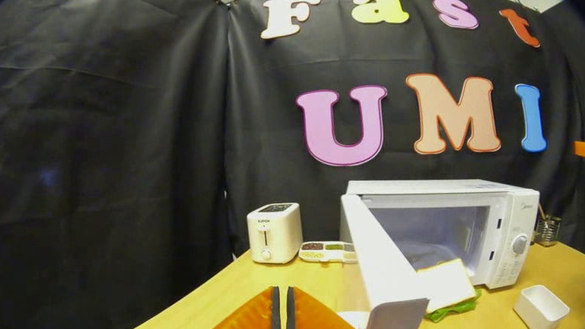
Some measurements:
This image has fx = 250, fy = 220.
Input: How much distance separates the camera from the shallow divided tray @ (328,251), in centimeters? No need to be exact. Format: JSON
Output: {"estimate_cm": 66}
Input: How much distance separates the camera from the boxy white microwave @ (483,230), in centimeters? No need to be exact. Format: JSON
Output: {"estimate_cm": 33}
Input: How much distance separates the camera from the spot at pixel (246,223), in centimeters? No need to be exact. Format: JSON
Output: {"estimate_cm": 88}
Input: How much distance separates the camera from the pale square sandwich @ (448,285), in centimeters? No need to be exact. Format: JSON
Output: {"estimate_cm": 30}
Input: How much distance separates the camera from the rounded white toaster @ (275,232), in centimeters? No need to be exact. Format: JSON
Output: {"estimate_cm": 61}
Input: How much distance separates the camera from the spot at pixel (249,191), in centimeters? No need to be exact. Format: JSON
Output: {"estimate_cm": 88}
